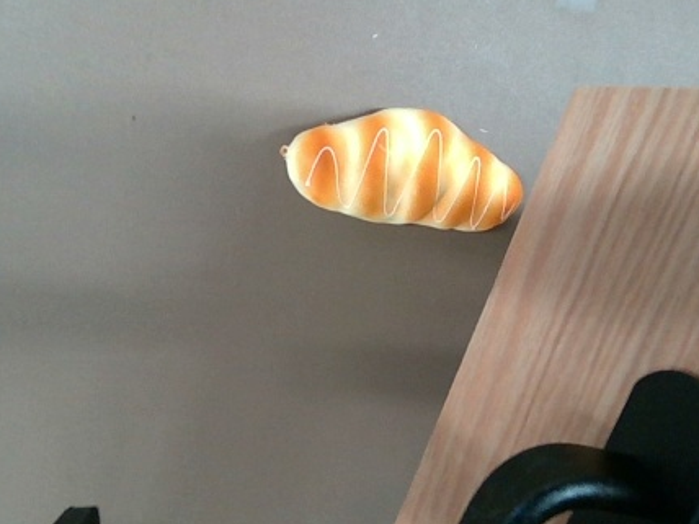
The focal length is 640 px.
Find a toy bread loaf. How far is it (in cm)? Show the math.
Pixel: (404, 170)
Opposite edges: (281, 154), (520, 178)
Span in the image = √((520 - 281)² + (178 - 154)²) = 240 px
True span ≈ 13.4 cm
Distance = focal length × true span / span in the image = 640 × 13.4 / 240 = 35.7 cm
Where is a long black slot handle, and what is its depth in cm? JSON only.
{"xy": [676, 428], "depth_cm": 12.6}
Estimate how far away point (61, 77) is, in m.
0.322
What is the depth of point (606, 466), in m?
0.127
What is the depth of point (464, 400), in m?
0.190
